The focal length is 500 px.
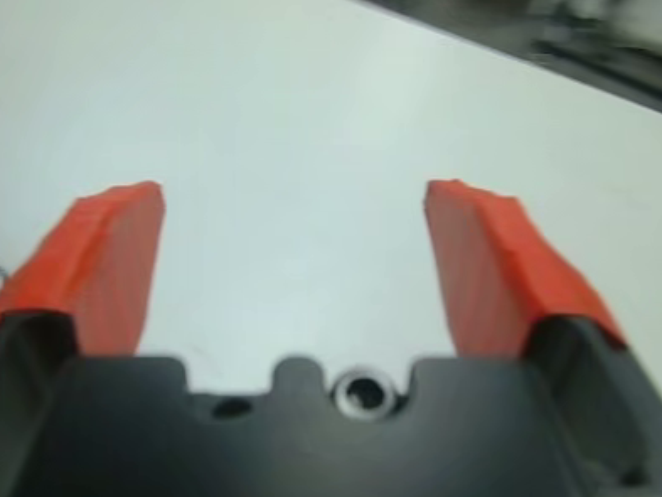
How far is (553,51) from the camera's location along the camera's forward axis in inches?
115.60

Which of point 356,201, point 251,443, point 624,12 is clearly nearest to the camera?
point 251,443

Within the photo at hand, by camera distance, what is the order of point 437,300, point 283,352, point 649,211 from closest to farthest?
1. point 283,352
2. point 437,300
3. point 649,211

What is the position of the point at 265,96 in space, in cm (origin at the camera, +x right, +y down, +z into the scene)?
(-5.7, -13.1, 42.8)

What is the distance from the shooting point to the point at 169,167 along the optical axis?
1.048 ft

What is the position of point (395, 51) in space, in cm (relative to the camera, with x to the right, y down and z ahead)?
(7.3, -22.8, 58.5)

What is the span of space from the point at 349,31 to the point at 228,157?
34.9 centimetres

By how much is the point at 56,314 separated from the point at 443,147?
1.271 ft

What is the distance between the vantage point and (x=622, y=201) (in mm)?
414

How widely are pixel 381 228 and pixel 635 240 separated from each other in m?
0.191

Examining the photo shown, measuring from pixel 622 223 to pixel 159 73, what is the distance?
38.6 centimetres

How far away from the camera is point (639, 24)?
3.160m

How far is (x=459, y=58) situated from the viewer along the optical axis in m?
0.613

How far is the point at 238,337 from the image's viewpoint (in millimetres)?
231

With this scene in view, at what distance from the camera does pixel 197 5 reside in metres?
0.574

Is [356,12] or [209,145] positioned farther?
[356,12]

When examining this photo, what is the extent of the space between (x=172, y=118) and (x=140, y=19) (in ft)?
0.712

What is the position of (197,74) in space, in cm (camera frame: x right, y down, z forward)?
(-11.7, -15.3, 43.2)

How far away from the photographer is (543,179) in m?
0.414

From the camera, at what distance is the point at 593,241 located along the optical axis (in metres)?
0.359

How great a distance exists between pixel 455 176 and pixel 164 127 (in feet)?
0.723

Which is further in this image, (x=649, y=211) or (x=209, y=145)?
(x=649, y=211)

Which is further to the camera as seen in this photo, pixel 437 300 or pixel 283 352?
pixel 437 300
